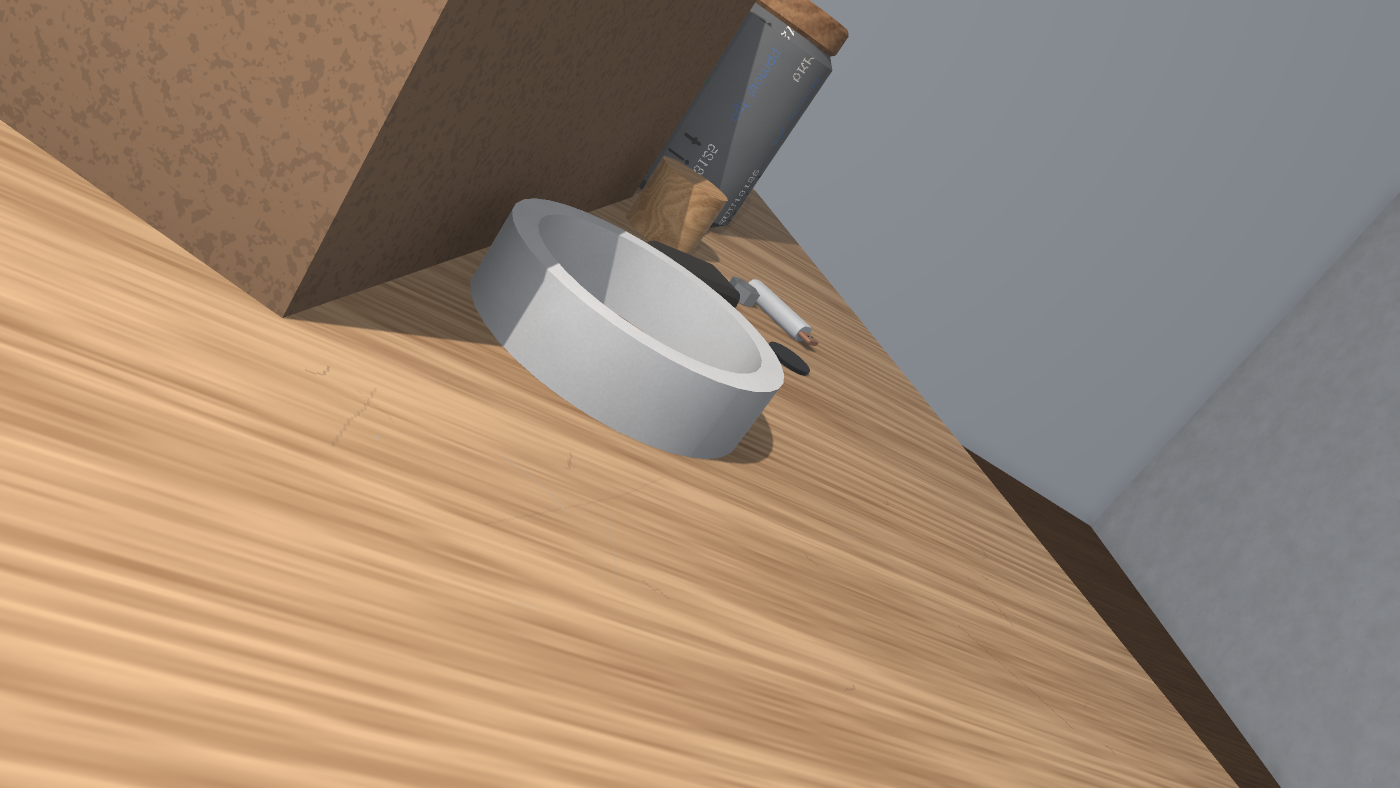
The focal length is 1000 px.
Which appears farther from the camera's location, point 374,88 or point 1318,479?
point 1318,479

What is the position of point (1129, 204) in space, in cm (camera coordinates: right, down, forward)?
(141.8, -62.6, 330.1)

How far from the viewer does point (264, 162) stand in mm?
198

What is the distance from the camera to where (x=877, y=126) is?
318.6 cm

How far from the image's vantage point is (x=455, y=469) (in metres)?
0.198

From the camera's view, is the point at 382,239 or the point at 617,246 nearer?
the point at 382,239

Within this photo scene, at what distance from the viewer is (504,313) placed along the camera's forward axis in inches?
10.20

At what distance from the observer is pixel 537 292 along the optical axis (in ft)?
0.829

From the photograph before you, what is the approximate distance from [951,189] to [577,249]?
3141 mm

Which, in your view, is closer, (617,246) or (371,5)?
(371,5)

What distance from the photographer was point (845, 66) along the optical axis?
3112 mm

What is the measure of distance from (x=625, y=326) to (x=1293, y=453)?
11.268 feet

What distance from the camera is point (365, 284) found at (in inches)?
9.35

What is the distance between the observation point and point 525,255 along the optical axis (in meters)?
0.256

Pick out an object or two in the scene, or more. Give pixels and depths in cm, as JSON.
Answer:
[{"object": "plug", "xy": [783, 314], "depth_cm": 44.6}, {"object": "nut", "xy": [745, 291], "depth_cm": 44.0}]

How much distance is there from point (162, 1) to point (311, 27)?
0.102ft

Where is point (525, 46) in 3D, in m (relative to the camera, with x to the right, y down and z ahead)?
(-0.041, -0.081, 0.233)

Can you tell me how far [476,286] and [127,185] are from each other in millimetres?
89
